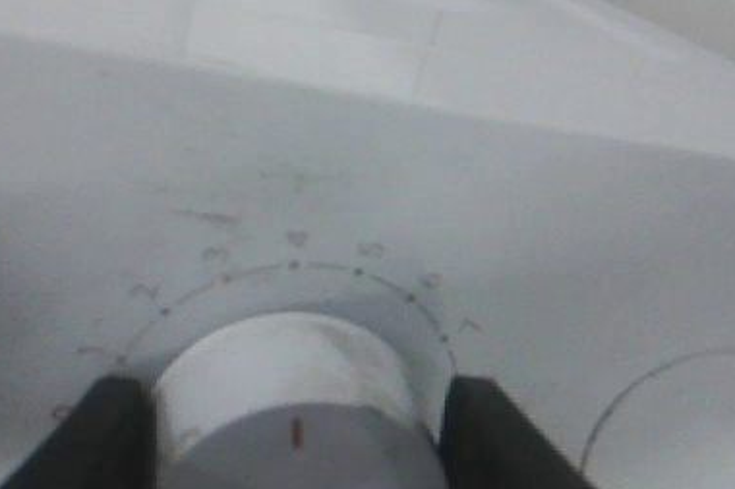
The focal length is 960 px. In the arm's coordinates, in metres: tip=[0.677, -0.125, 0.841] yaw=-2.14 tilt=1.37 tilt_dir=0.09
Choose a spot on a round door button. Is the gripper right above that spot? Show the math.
Round door button: at (693, 447)
Going straight down, the gripper lands at: (290, 459)
Offset right in the picture ≈ 0.006 m
Offset up in the picture ≈ 0.005 m
Picture right, in the arm's axes = (cos(yaw), sin(yaw)) = (cos(-2.14), sin(-2.14)) = (-0.539, -0.842)
Picture up, in the arm's axes = (-sin(yaw), cos(yaw)) = (0.842, -0.539)
Move = offset right × picture right + offset up × picture up = 0.006 × (-0.539, -0.842) + 0.005 × (0.842, -0.539) = (0.001, -0.008) m
New position = tip + move = (0.677, -0.125) + (0.001, -0.008) = (0.678, -0.133) m
Length of the move = √(0.001² + (-0.008)²) = 0.008 m
Lined up (within 0.02 m)? 0.008 < 0.02, so yes
